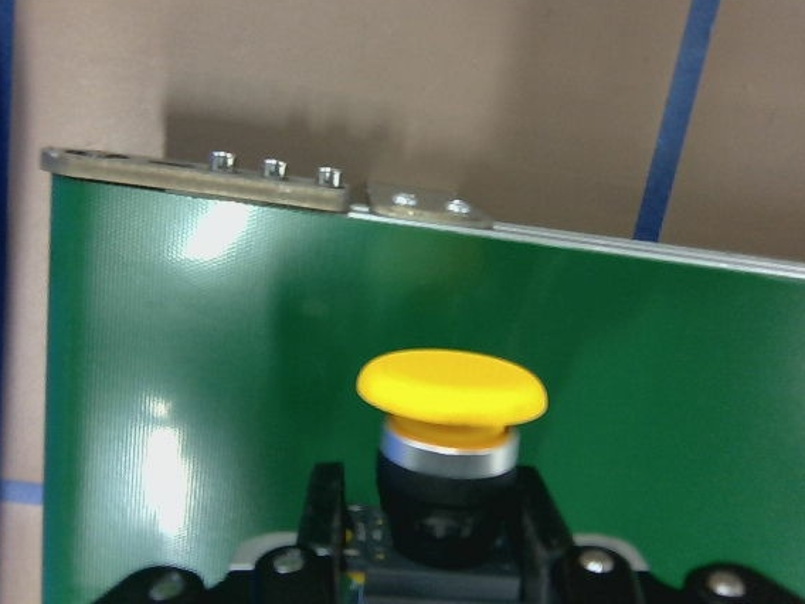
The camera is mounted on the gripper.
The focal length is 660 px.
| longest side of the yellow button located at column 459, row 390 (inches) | 1.6 |
